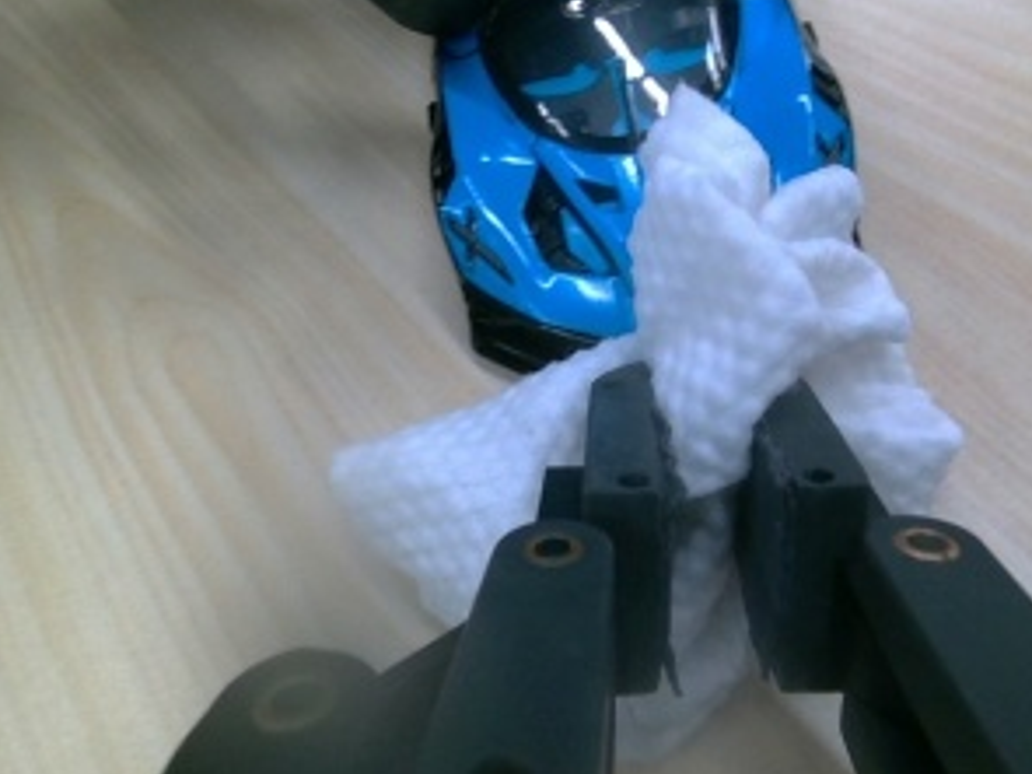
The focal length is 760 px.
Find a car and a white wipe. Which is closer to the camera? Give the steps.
Car: pixel (561, 68), depth ≈ 12.5 cm
White wipe: pixel (767, 302), depth ≈ 7.5 cm
Compare the depths: 7.5 < 12.5
Answer: white wipe
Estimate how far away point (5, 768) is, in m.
0.11
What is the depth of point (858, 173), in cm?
14.1
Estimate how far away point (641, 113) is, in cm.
12.1
